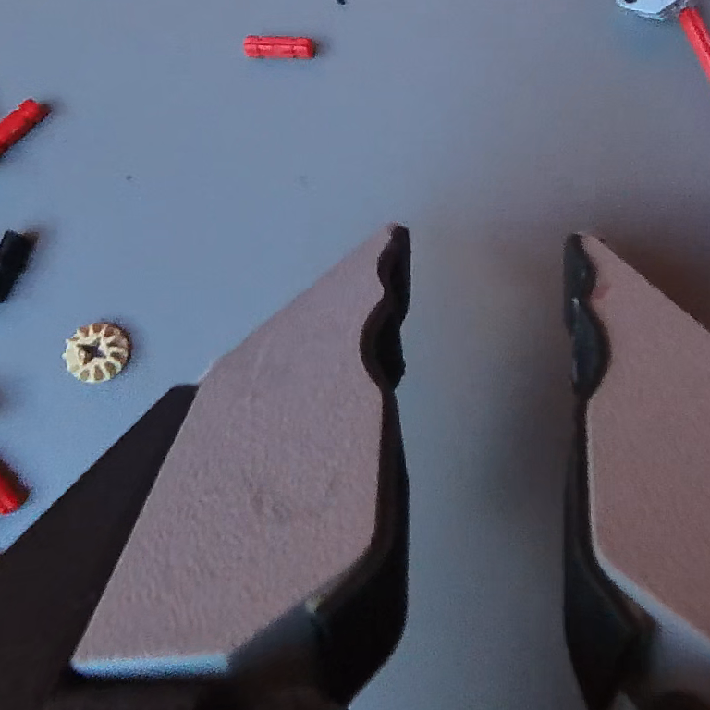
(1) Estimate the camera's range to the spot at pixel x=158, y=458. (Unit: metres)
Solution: 0.090 m
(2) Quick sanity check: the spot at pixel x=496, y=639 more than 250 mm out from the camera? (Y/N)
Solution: N
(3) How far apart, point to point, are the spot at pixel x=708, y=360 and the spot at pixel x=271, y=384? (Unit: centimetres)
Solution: 5.7 cm
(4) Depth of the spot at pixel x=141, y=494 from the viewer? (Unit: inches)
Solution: 3.4 in
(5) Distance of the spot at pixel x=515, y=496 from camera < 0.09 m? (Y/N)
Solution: N
